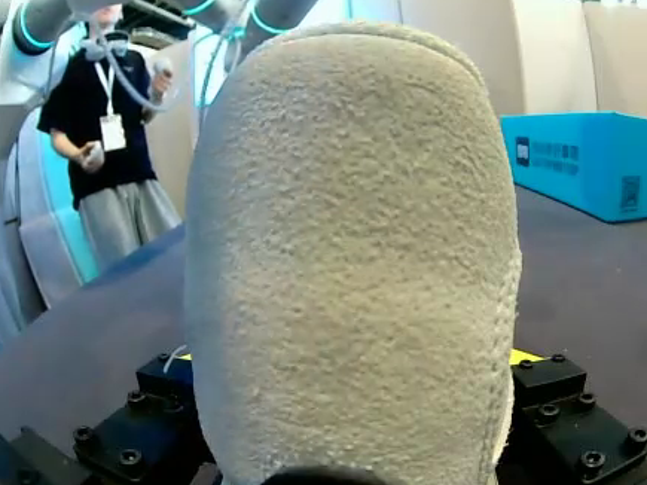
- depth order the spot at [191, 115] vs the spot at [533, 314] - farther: The spot at [191, 115]
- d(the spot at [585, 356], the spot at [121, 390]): 257 mm
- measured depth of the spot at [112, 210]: 918 mm
